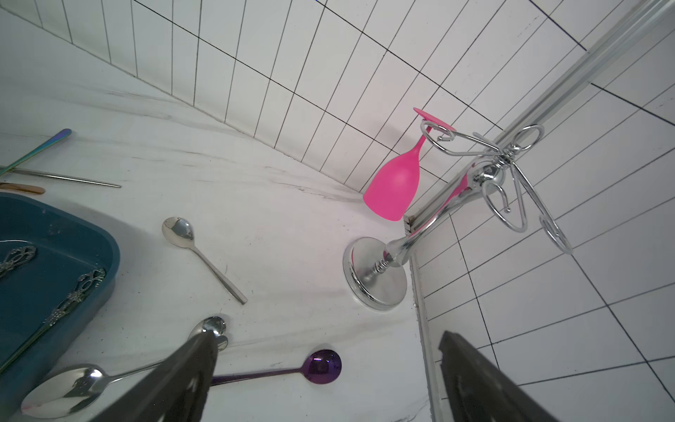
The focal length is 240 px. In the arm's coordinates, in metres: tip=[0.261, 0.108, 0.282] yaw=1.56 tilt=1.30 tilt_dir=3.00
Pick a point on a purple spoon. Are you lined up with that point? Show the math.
Purple spoon: pixel (322, 365)
Going straight down, the gripper lands: below the picture
Error right in the picture ≈ 0.108 m
Error up in the picture ≈ 0.064 m
Picture right, in the arm's axes = (cos(yaw), sin(yaw)) = (cos(1.56), sin(1.56)) = (0.011, 1.000)
Picture up, in the arm's axes = (-sin(yaw), cos(yaw)) = (-1.000, 0.011)
Move = error right × picture right + error up × picture up = 0.108 × (0.011, 1.000) + 0.064 × (-1.000, 0.011) = (-0.063, 0.109) m
Target = tip + move = (0.261, 0.108) + (-0.063, 0.109) = (0.198, 0.217) m
Distance to move = √((-0.063)² + 0.109²) = 0.126 m
Lined up (within 0.02 m)? 0.126 ≥ 0.02, so no
